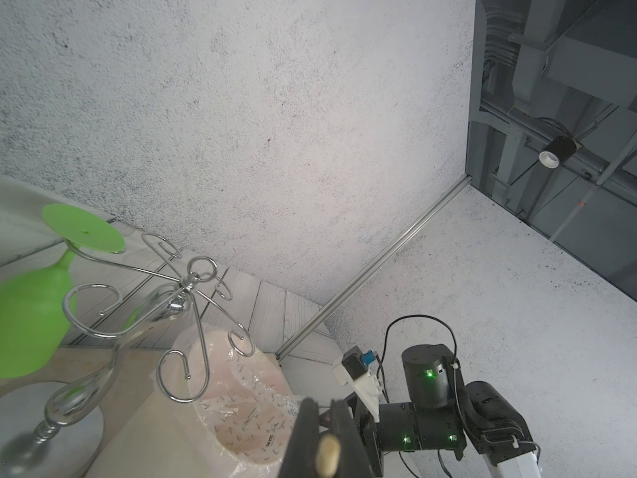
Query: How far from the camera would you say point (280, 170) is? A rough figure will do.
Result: 0.50 m from the camera.
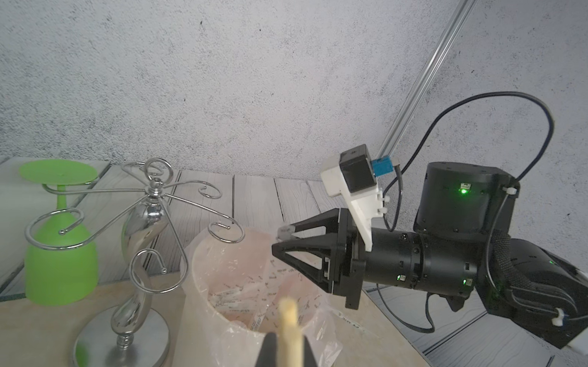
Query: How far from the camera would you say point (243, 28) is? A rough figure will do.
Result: 0.44 m from the camera.
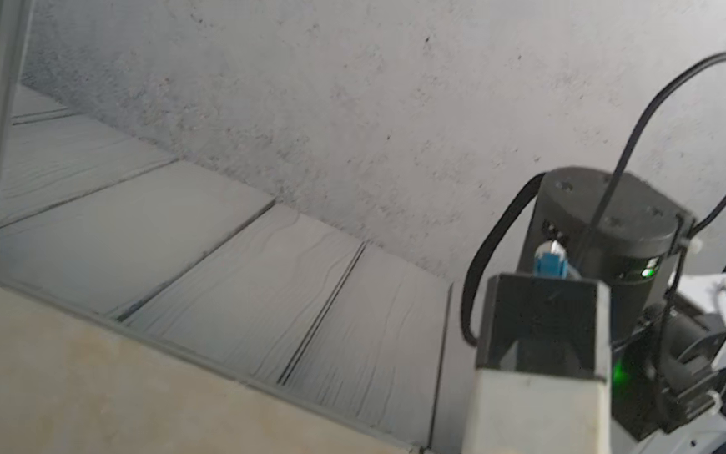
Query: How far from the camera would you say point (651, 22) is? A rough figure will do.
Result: 0.59 m from the camera.
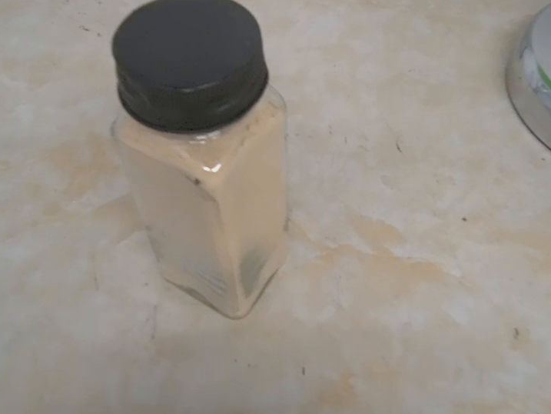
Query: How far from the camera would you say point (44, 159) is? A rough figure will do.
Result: 0.26 m from the camera.
